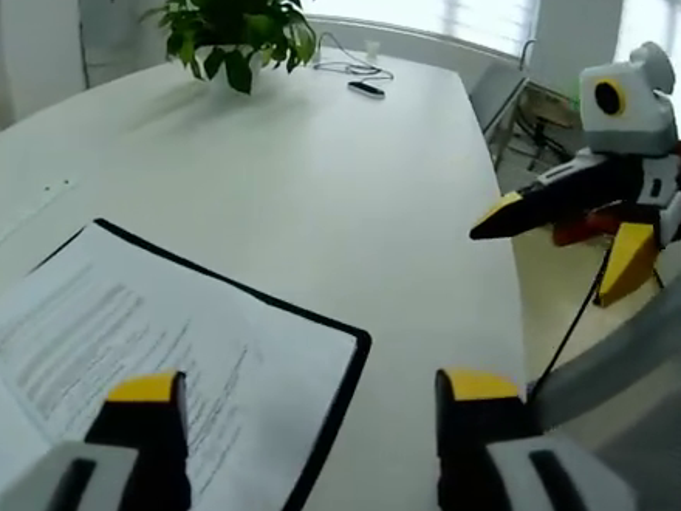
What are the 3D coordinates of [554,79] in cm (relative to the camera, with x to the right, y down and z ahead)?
(148.7, -111.8, 160.8)

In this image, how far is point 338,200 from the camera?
38.3 cm

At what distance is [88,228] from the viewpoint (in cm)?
27.5

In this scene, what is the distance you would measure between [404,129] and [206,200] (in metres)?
0.423

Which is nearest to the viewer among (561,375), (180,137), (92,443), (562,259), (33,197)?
(92,443)

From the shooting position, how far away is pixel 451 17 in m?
1.650

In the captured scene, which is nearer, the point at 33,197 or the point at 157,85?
the point at 33,197

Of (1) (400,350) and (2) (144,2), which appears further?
(2) (144,2)

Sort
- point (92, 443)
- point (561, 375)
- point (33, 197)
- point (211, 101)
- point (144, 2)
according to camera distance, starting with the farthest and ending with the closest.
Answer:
point (144, 2) → point (211, 101) → point (33, 197) → point (561, 375) → point (92, 443)

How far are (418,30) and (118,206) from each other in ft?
7.193

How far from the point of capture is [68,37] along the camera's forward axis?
1.475 metres

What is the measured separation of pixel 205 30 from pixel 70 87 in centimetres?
248.0

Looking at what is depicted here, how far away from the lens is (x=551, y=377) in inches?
8.35

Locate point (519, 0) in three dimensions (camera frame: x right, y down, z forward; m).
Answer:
(1.257, -1.624, 1.421)

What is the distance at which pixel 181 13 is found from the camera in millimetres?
518

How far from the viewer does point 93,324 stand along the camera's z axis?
19.6 cm

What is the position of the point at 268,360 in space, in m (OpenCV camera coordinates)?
(-0.047, 0.071, 0.207)

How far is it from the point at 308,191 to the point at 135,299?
23.9cm

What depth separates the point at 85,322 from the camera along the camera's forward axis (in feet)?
0.642

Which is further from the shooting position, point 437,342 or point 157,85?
point 157,85

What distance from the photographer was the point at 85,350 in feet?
0.587

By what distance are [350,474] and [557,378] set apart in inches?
6.77

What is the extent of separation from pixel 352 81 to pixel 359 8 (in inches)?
56.15
